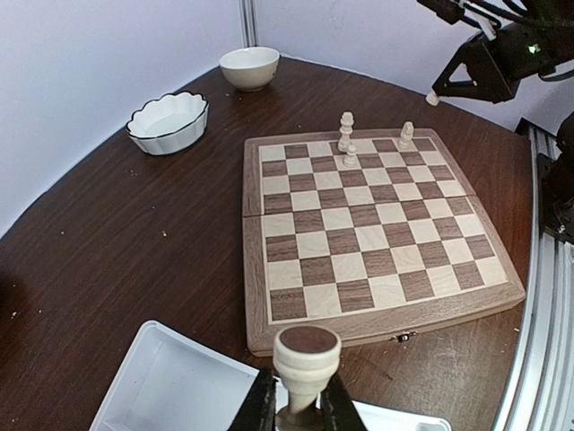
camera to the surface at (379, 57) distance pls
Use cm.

The depth is 60 centimeters.

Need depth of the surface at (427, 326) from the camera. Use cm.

Roughly 25 centimeters from the viewpoint.

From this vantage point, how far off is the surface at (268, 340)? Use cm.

Looks like 24 centimeters.

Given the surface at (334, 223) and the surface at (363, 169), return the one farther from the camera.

My answer is the surface at (363, 169).

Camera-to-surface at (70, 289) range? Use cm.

Somewhere near 29 centimeters.

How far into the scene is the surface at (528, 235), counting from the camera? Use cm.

It's 32 centimeters away.

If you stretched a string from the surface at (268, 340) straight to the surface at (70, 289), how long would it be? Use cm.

Around 26 centimeters, point to point.

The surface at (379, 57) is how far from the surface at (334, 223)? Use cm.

It comes to 49 centimeters.

